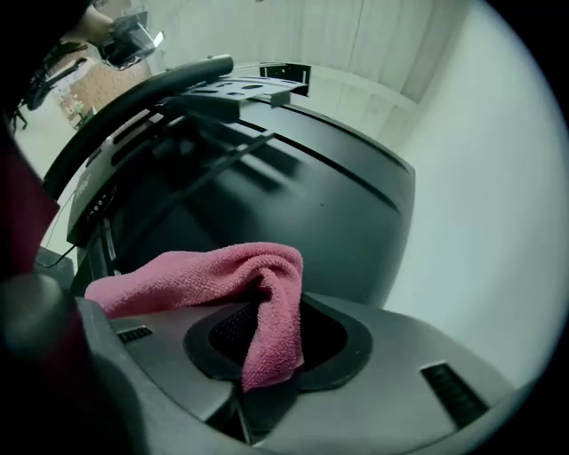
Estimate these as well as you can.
Relative to the camera, the point at [188, 295] sits at a depth of 0.072 m.
From the camera's viewpoint, the farther of the point at [267, 281] and the point at [388, 135] is the point at [388, 135].
Of the point at [192, 289] and the point at [375, 133], the one in front from the camera's view is the point at [192, 289].
The camera's distance to the point at [243, 262] comes out to 0.088 m.
As the crow flies, the point at [388, 135] to the point at [243, 262] is 1.710 m.
From the look of it, the point at [278, 252] is 0.095 m from the camera.
